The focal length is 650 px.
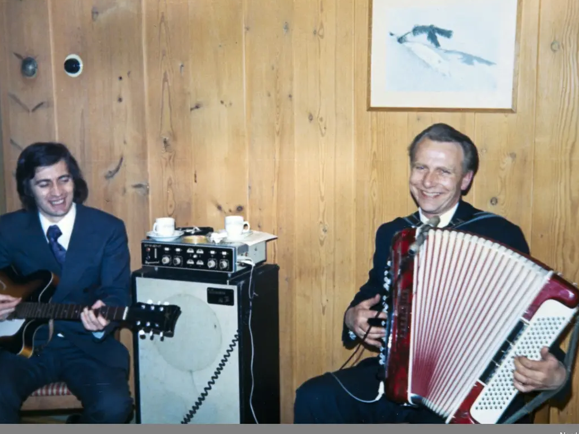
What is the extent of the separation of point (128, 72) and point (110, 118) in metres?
0.20

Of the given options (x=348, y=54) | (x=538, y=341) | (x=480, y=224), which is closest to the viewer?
(x=538, y=341)

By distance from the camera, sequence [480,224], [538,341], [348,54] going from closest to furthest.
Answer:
[538,341] → [480,224] → [348,54]

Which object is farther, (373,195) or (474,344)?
(373,195)

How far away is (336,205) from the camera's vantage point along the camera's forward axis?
245cm

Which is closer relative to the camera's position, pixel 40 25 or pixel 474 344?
pixel 474 344

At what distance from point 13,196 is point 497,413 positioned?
2.13 metres

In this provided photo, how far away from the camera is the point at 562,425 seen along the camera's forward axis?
221 centimetres

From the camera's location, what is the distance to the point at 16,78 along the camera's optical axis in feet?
8.96

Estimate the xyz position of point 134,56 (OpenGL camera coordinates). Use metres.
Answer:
(-0.62, 0.64, -2.60)

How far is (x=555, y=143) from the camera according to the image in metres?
2.18

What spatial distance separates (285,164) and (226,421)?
968mm

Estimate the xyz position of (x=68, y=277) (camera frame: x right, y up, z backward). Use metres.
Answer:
(-0.77, -0.21, -2.28)

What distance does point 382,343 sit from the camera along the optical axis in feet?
5.95

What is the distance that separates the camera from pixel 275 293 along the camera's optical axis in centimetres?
249

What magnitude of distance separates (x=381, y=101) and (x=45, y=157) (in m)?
1.23

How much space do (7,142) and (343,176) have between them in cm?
145

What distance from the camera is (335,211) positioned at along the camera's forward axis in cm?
246

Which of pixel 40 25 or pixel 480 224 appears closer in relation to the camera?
pixel 480 224

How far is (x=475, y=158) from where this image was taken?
6.91 feet

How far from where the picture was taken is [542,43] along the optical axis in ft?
7.05

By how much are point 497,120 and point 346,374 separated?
1.00 meters

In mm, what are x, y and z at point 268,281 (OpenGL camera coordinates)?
(-77, -240, -2440)
